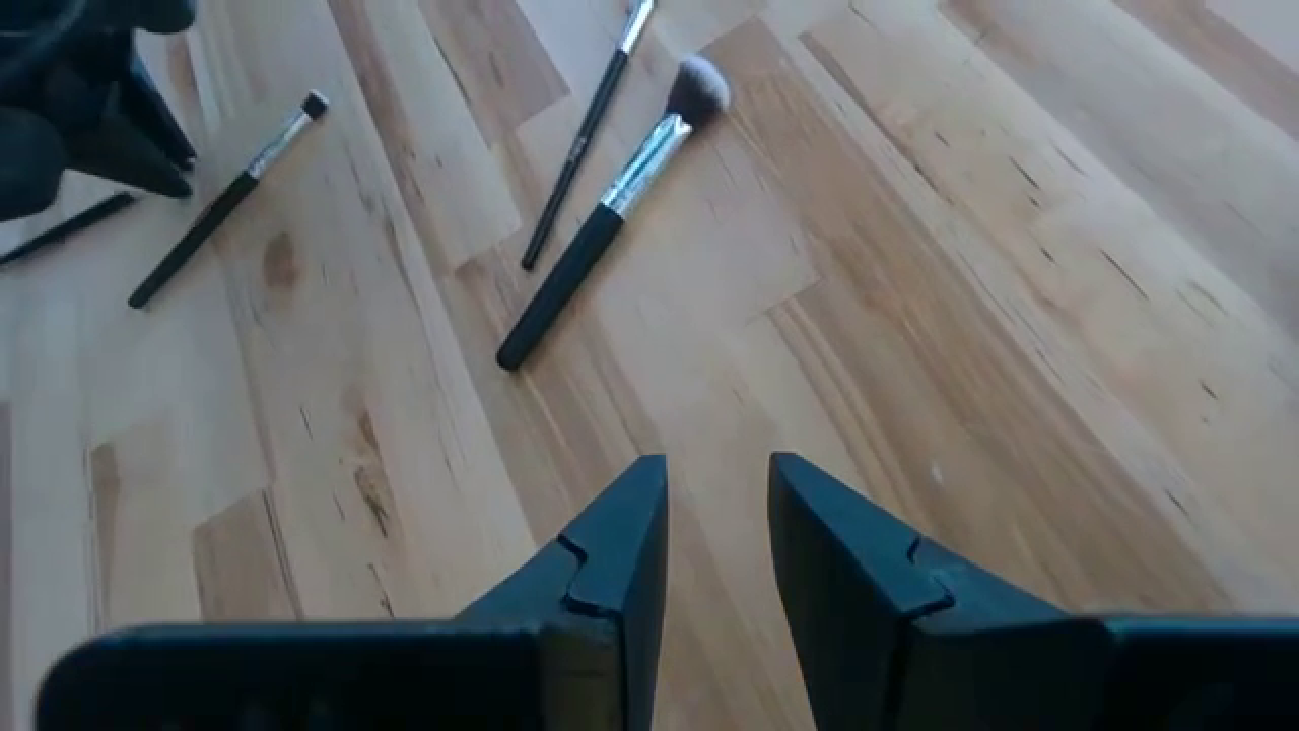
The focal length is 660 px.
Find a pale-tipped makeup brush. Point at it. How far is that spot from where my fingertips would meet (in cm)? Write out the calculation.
Where the fingertips would meet: at (726, 479), depth ≈ 10.9 cm
Pale-tipped makeup brush: at (701, 92), depth ≈ 25.2 cm
Ahead = object depth − fingertip depth = 25.2 − 10.9 = 14.3 cm
Right of the fingertips ≈ 0.4 cm
Down from the fingertips ≈ -12.3 cm
Total distance = √(ahead² + right² + down²) = √(14.3² + 0.4² + (-12.3)²) = 18.9 cm
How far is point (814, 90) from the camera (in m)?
0.247
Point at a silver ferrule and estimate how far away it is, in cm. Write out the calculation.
Pixel: (670, 135)
Edge pixels: (614, 209), (681, 120)
Span in the image = √((681 − 614)² + (209 − 120)²) = 111 px
Actual span ≈ 4.4 cm
Depth = focal length × actual span / span in the image = 660 × 4.4 / 111 = 26.2 cm
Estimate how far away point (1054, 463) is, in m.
0.183
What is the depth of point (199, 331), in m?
0.293
